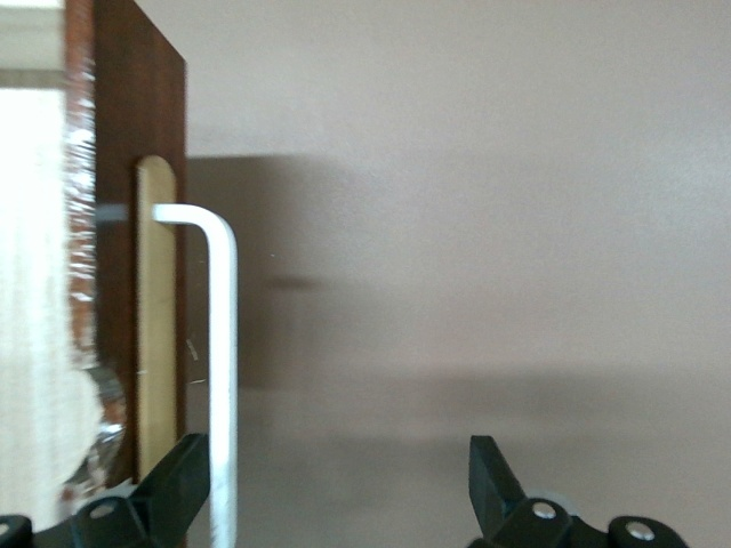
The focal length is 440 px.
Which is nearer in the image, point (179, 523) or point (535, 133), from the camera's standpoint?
point (179, 523)

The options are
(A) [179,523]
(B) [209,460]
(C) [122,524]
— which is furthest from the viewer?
(B) [209,460]

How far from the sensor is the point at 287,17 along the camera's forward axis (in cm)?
32.6

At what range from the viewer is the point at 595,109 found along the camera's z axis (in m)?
0.316

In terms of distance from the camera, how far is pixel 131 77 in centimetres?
15.6

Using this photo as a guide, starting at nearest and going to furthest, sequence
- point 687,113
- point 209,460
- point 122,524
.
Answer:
point 122,524
point 209,460
point 687,113

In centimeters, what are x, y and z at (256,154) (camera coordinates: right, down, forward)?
(-8.4, -9.3, 33.0)

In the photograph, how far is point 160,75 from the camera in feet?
0.564

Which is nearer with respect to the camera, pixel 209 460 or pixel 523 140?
pixel 209 460

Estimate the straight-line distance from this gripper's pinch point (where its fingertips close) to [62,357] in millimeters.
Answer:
154

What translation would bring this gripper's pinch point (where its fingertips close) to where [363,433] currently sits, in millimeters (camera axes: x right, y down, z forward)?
(6, 53, 167)

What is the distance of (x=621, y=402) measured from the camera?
0.320m

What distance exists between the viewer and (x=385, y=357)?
329 millimetres

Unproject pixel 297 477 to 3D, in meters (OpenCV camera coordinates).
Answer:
(-0.054, 0.151, 0.334)

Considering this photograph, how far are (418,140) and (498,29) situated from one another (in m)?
0.099

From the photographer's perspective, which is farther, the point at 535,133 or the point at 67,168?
the point at 535,133

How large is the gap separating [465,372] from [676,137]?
8.90 inches

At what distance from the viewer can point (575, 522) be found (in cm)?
10.1

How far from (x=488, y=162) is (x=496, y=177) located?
0.012 metres

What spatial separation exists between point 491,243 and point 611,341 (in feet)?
0.369

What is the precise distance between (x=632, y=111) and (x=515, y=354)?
19.3cm

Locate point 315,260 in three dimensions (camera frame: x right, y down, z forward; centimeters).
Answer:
(-4.0, -1.3, 33.0)

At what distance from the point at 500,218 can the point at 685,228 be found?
0.131 m

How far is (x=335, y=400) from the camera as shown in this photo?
0.331 m

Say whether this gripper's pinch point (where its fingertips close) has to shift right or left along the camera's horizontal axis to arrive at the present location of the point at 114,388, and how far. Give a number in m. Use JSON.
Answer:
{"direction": "left", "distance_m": 0.070}

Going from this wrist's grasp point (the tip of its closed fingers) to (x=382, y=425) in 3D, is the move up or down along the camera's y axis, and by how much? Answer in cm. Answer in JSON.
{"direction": "down", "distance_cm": 4.7}

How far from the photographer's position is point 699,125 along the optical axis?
311 millimetres
